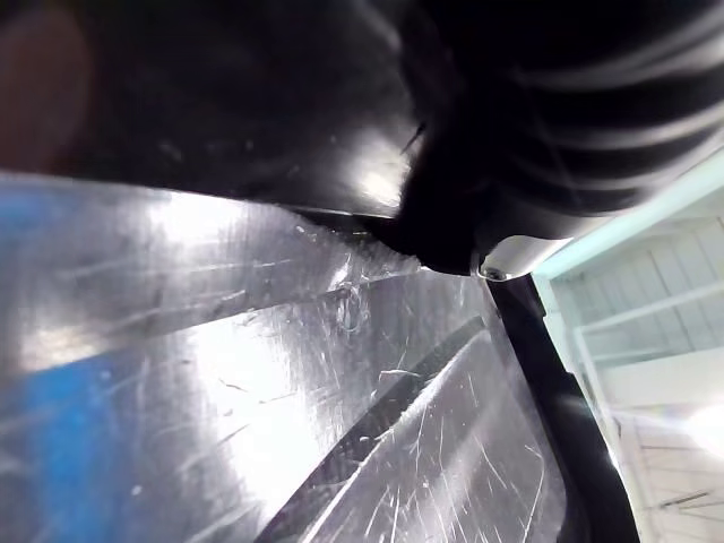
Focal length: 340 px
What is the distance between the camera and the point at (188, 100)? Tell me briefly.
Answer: Estimated at 2.4 inches.
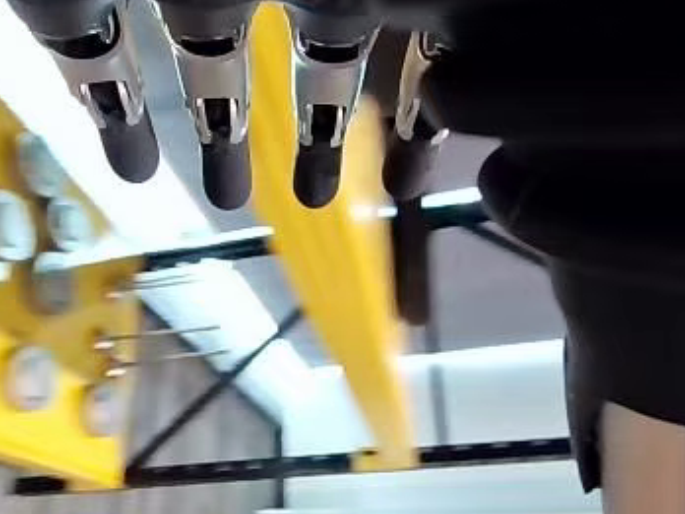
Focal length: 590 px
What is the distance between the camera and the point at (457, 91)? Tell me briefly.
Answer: Estimated at 2.7 inches.
